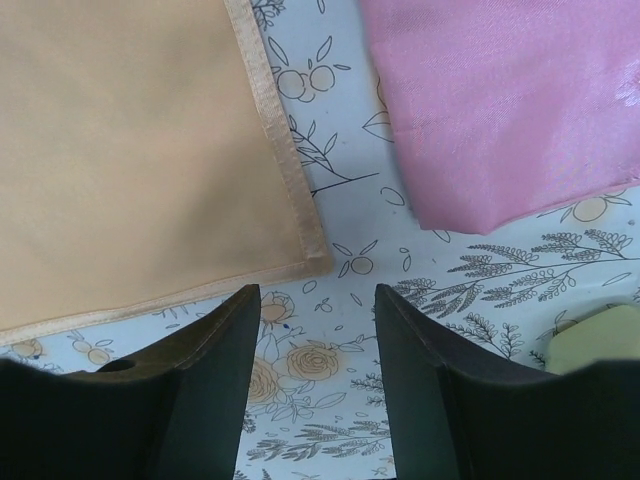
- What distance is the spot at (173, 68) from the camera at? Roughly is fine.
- 13 cm
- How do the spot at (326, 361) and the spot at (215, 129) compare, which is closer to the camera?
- the spot at (215, 129)
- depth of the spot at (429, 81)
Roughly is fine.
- 12 cm
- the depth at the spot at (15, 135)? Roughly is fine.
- 15 cm
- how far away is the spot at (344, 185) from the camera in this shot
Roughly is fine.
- 15 cm
